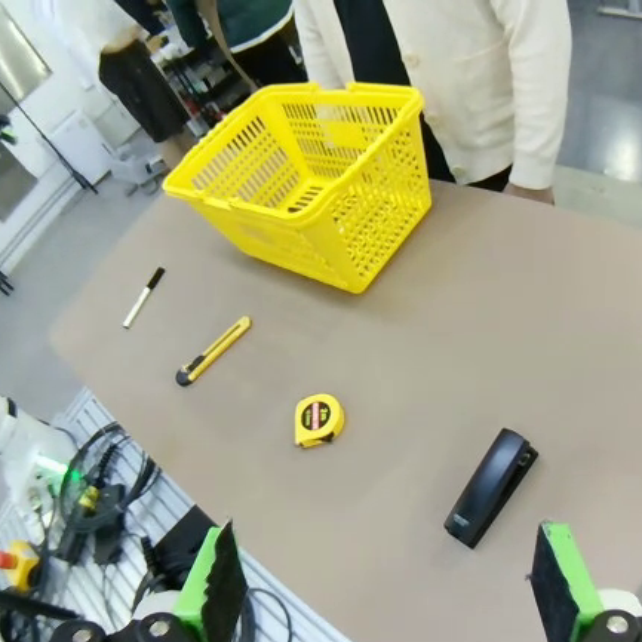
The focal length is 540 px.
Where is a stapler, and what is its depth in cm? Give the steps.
Position in the image: (488, 485)
Edges: (454, 538), (523, 438)
Size in pixels = √((523 − 454)² + (538 − 438)²) = 121 px
Actual size ≈ 11.5 cm
Distance from the camera = focal length × actual size / size in pixels = 540 × 11.5 / 121 = 51.3 cm
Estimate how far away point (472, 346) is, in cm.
63.0
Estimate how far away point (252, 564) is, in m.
0.713
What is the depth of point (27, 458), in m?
0.894
